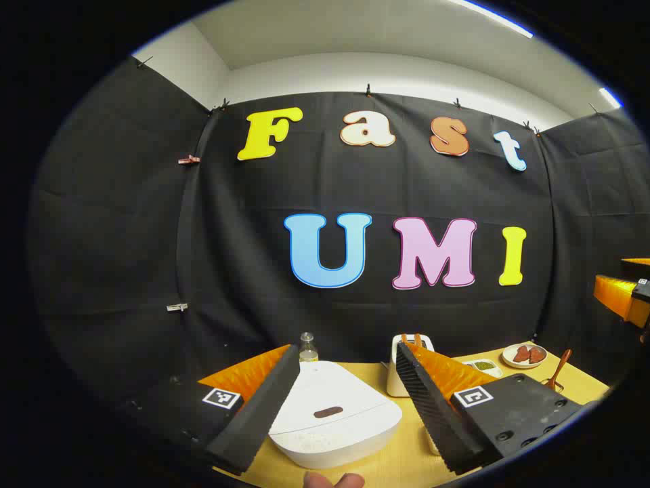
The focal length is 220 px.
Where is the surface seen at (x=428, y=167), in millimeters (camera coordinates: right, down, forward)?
(422, -362, 769)

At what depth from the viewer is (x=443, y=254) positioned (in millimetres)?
737

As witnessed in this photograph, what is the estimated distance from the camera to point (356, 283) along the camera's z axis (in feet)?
2.547

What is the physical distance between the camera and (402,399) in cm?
42.4

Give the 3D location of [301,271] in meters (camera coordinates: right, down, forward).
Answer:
(-0.088, 0.115, 0.797)

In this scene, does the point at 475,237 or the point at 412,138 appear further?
the point at 412,138

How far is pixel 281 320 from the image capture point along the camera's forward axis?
787 mm

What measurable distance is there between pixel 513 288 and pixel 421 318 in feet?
1.493

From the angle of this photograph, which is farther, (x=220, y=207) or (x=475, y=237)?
(x=220, y=207)

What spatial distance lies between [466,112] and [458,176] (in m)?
0.510

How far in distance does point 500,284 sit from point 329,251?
28.86 inches

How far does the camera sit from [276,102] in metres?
0.860

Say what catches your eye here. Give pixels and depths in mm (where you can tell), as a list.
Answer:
- white toaster [393,379]: 466 mm
- white rice cooker [342,434]
- small bottle [308,347]

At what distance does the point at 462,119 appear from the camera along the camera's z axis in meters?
0.756

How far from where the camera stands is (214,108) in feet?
2.883

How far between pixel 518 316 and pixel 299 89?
1.652m

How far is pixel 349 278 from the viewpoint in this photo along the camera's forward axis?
0.780 meters
